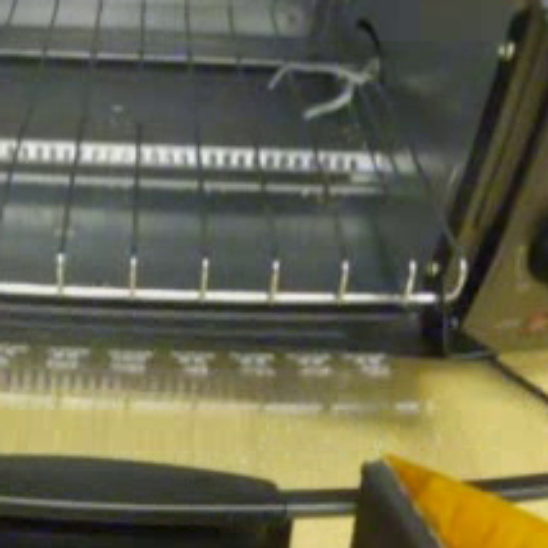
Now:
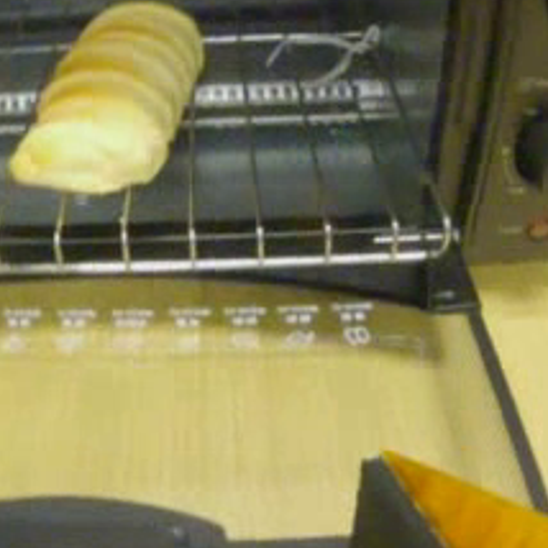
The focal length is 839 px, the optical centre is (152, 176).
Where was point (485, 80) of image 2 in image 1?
[514, 180]
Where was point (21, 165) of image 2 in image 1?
moved
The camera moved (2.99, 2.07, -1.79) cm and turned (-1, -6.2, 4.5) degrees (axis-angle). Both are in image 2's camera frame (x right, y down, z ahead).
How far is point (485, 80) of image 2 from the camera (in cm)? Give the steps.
In image 1: (514, 180)
Lens distortion: too large to triangulate
Depth by eye ≈ 24.5 cm
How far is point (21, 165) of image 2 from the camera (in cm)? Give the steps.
In image 1: it moved, so can't triangulate
Depth by eye ≈ 26.5 cm
